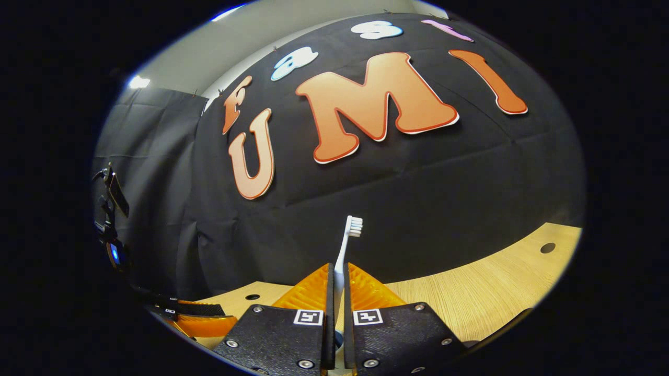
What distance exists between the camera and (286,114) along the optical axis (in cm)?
44.1

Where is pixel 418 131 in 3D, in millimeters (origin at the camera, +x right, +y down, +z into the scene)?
(171, -145, 300)

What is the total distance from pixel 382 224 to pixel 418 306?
0.999 ft

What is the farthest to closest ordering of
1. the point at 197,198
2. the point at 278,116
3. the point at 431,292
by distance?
1. the point at 197,198
2. the point at 278,116
3. the point at 431,292

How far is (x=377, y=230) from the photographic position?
1.198 feet

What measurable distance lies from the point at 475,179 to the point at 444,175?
77 millimetres

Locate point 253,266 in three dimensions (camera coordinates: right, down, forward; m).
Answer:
(-0.354, 0.356, 0.584)

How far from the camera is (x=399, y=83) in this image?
29.3cm

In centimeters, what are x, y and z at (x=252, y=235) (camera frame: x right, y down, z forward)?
(-32.7, 18.6, 56.8)

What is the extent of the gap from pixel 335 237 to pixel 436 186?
0.908 feet

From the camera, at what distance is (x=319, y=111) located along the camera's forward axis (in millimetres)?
390

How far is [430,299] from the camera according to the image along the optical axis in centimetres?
23.0

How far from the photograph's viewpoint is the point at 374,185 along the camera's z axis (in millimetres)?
358

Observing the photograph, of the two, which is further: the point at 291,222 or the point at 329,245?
the point at 291,222

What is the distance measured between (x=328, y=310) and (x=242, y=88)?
3.129ft

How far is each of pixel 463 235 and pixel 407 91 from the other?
39.1cm

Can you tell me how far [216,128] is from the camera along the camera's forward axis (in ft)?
2.203

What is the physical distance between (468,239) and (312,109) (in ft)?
1.761

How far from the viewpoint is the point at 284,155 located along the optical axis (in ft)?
1.493

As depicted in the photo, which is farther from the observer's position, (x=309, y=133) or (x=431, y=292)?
(x=309, y=133)

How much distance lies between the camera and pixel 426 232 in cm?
31.8

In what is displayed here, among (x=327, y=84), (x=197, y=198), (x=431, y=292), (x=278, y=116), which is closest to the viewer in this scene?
(x=431, y=292)

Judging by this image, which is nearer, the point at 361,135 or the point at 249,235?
the point at 361,135
